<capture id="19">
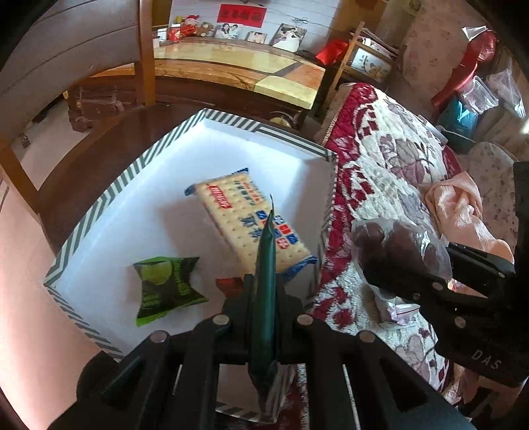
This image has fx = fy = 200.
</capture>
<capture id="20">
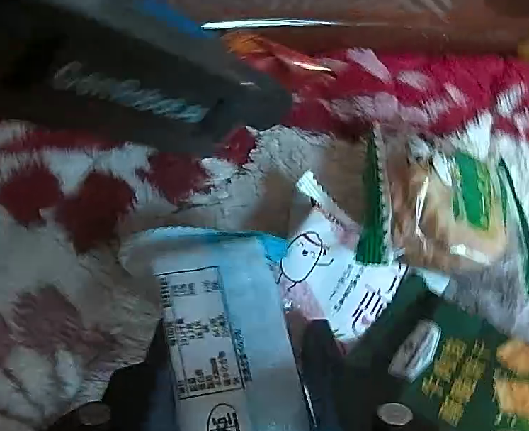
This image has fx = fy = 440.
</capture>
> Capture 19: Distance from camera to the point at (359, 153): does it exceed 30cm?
yes
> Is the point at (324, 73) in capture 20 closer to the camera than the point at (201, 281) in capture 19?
no
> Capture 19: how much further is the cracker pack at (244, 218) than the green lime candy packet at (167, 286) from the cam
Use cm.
2.9cm
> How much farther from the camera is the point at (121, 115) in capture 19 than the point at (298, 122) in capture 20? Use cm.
10.2cm
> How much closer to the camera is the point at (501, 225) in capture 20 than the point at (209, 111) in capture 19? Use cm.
12.9cm
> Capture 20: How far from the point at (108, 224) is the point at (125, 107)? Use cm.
9.2cm
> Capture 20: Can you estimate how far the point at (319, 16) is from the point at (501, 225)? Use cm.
14.5cm
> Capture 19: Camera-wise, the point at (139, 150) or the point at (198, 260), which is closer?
the point at (198, 260)
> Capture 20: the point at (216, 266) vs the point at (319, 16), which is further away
the point at (319, 16)
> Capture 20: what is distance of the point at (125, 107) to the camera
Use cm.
7.6cm
